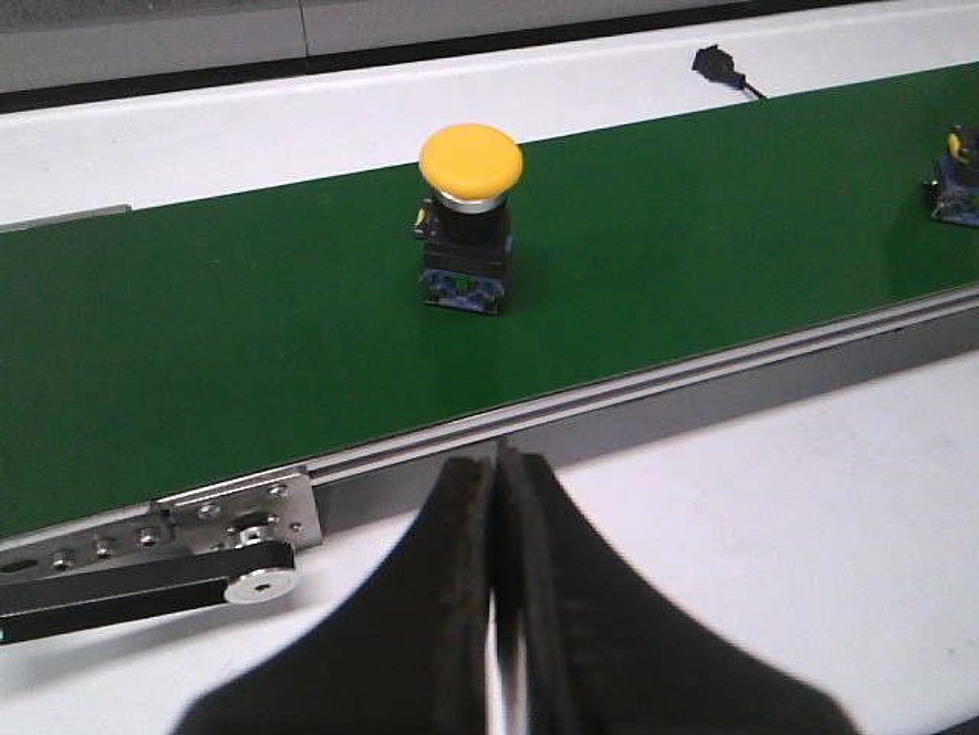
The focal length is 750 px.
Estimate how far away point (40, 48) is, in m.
0.471
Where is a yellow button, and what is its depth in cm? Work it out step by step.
Pixel: (470, 161)
Edge pixels: (421, 162), (522, 162)
Apparent size = 522 - 421 = 101 px
True size ≈ 3.6 cm
Distance = focal length × true size / apparent size = 750 × 3.6 / 101 = 26.7 cm
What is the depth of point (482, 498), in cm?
10.5
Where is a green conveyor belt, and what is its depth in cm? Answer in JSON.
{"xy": [195, 343], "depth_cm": 30.8}
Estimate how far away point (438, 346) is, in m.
0.314
